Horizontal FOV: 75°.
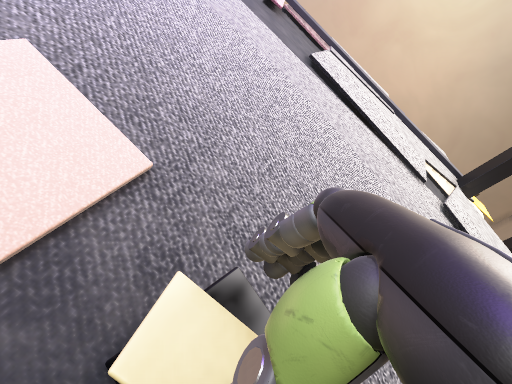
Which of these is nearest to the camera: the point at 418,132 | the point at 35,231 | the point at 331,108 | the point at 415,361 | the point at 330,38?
the point at 415,361

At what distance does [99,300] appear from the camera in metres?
0.209

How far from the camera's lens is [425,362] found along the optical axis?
0.203ft

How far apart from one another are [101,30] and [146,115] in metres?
0.123

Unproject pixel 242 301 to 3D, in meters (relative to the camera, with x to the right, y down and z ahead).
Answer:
(-0.008, 0.066, 0.202)

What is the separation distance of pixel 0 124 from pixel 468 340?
0.906 feet

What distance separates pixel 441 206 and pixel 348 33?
4.267ft

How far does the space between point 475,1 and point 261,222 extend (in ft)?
6.179

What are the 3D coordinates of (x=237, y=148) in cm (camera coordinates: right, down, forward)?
(-2.3, -5.3, 41.0)

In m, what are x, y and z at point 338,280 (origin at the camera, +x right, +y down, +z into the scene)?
(0.021, 0.023, 0.087)

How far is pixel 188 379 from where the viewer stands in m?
0.153

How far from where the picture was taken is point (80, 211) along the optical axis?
228 millimetres

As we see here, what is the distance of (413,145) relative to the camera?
40.49 inches

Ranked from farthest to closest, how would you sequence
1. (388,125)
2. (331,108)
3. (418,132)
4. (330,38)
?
(418,132) → (330,38) → (388,125) → (331,108)

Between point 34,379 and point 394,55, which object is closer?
point 34,379

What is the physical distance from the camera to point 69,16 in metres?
0.348

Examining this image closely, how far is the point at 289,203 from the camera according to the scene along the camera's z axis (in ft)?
1.359

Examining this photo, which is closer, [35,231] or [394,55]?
[35,231]

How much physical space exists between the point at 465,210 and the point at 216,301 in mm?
987

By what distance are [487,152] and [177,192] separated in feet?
7.172

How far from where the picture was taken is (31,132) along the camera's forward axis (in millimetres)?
236

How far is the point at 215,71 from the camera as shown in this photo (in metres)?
0.490

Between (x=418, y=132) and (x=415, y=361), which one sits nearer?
(x=415, y=361)
